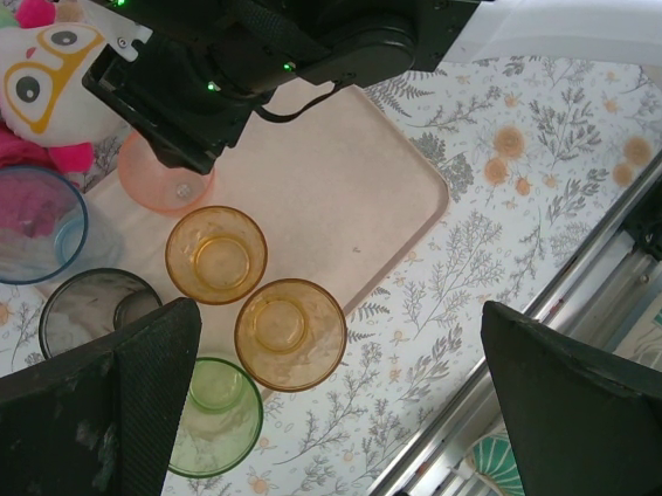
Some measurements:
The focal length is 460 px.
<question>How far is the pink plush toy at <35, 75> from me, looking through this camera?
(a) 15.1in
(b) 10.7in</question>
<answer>(a) 15.1in</answer>
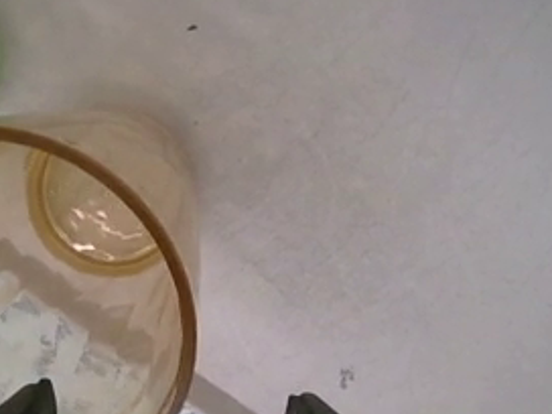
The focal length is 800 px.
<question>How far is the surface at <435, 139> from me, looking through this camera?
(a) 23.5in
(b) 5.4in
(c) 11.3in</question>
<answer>(c) 11.3in</answer>
